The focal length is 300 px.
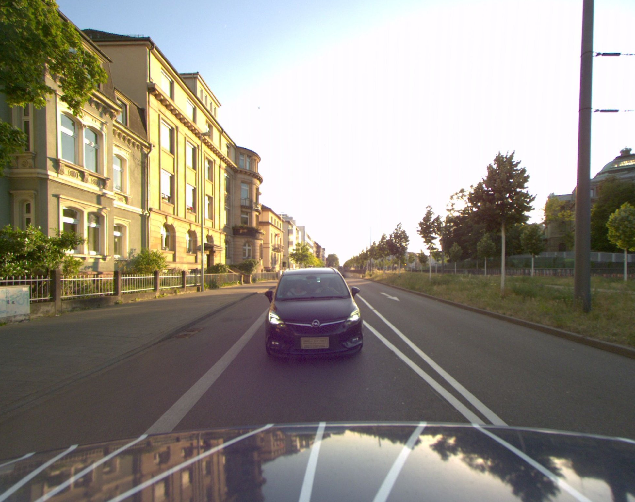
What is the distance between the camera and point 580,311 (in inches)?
310

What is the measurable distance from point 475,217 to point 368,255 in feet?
158

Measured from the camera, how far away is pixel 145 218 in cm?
1965

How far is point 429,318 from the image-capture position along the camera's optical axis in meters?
9.33

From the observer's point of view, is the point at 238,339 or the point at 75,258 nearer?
the point at 238,339

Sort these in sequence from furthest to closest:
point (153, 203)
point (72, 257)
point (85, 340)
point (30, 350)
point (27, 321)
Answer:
point (153, 203)
point (72, 257)
point (27, 321)
point (85, 340)
point (30, 350)

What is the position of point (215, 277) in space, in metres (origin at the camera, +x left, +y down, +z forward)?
(8.59, 2.31, 25.03)

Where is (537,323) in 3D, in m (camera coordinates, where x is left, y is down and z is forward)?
(-5.44, 1.80, 7.13)

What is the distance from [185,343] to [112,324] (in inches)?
125

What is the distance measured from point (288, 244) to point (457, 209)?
44806mm

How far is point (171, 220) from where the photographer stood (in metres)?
22.7

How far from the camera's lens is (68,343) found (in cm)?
669

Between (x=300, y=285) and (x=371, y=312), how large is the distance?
528cm

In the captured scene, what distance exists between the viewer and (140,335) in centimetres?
754

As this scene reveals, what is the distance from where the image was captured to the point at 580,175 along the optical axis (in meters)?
8.42

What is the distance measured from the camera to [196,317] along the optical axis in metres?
10.2

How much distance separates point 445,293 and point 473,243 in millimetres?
62817

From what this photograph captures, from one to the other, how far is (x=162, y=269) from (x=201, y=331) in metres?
12.6

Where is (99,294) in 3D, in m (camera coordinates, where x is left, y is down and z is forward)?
(8.88, 1.82, 12.17)

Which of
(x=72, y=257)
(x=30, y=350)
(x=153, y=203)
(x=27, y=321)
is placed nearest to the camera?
(x=30, y=350)

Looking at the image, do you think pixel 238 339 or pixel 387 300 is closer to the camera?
pixel 238 339

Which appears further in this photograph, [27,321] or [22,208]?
[22,208]

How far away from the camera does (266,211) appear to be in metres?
55.8
